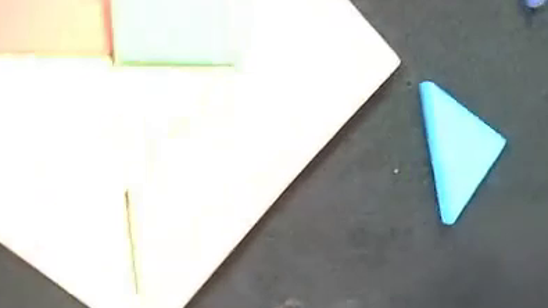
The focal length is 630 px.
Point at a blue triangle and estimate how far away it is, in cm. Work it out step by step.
Position in the image: (465, 146)
Opposite edges: (431, 154), (505, 141)
Size in pixels = sqrt((505 - 431)^2 + (154 - 141)^2) = 75 px
Physical size: about 2.8 cm
Depth = focal length * physical size / size in pixels = 630 * 2.8 / 75 = 23.5 cm
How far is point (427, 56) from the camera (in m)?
0.211
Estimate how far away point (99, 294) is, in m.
0.195
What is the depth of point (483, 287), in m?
0.232
